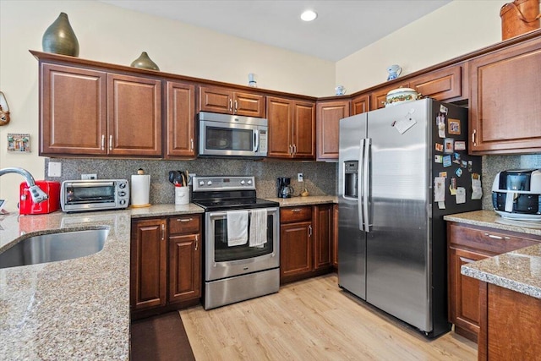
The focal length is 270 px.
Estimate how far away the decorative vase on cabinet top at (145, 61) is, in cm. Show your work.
Edge pixels: (130, 65), (159, 69)
Actual span ≈ 28.1 cm
Span in the image = sqrt((159 - 130)^2 + (69 - 65)^2) = 29 px
Depth = focal length * actual span / span in the image = 270 * 28.1 / 29 = 261.6 cm
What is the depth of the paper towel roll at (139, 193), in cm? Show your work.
Edge pixels: (140, 174), (140, 207)
Actual span ≈ 30.8 cm
Span in the image = 207 - 174 = 33 px
Depth = focal length * actual span / span in the image = 270 * 30.8 / 33 = 252.0 cm
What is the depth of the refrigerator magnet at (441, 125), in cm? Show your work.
Edge pixels: (440, 112), (441, 138)
Actual span ≈ 19.2 cm
Span in the image = sqrt((441 - 440)^2 + (138 - 112)^2) = 26 px
Depth = focal length * actual span / span in the image = 270 * 19.2 / 26 = 199.4 cm
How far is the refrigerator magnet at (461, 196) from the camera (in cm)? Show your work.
Edge pixels: (460, 186), (460, 203)
Actual span ≈ 13.7 cm
Span in the image = 203 - 186 = 17 px
Depth = focal length * actual span / span in the image = 270 * 13.7 / 17 = 217.6 cm
